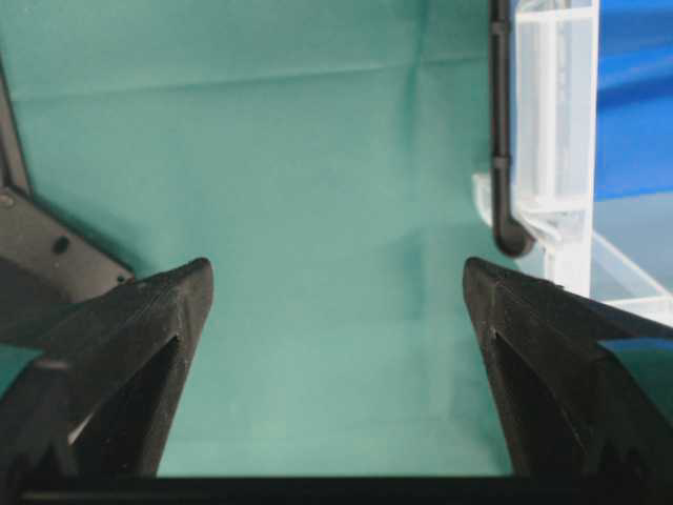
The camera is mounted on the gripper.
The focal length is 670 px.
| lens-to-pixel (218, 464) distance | 47.4 centimeters |
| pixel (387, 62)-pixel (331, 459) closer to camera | Pixel (387, 62) |
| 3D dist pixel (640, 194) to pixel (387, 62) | 16.5 centimeters |
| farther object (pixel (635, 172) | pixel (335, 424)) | Pixel (335, 424) |
